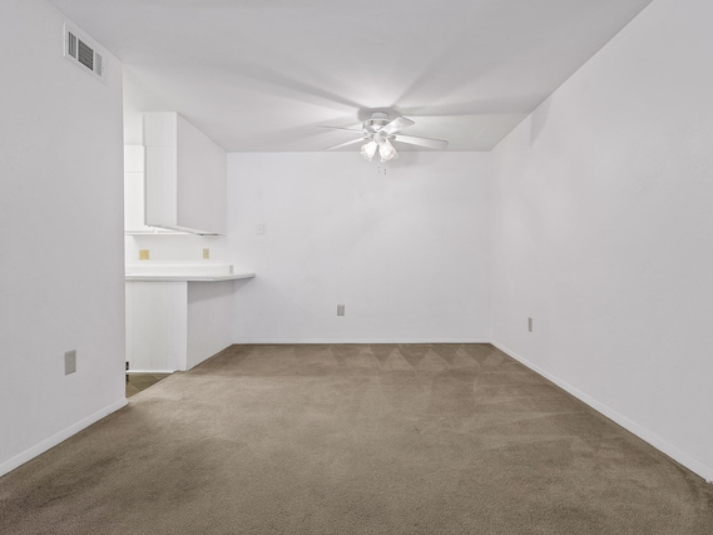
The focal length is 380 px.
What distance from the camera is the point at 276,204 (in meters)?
4.55

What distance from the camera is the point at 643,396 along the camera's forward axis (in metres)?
1.96

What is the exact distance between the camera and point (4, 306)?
1.69 m

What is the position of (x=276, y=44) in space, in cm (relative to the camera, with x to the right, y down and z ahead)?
(-48, -134, 231)

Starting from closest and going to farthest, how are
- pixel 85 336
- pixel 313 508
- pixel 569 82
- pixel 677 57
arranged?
1. pixel 313 508
2. pixel 677 57
3. pixel 85 336
4. pixel 569 82

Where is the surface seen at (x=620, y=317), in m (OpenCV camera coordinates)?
(1.50, 0.28, 2.14)

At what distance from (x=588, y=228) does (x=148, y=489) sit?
2.75m

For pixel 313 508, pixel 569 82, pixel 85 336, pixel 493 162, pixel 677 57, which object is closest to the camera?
pixel 313 508

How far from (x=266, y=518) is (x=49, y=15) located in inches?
100

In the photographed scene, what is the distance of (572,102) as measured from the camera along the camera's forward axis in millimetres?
2643

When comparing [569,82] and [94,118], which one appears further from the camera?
[569,82]

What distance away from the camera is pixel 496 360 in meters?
3.67

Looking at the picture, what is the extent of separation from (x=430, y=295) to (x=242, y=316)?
7.34 ft

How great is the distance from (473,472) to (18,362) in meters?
2.08

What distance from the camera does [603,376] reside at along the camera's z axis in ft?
7.55

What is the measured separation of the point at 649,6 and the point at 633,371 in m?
1.88

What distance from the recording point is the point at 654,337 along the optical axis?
188 centimetres

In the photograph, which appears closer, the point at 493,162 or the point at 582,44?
the point at 582,44

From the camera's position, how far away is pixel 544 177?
310 cm

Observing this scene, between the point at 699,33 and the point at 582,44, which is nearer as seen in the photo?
the point at 699,33

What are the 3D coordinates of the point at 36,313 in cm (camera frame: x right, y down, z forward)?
(-152, 22, 186)

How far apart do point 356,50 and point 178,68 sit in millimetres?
1220

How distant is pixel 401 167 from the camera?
4505 mm
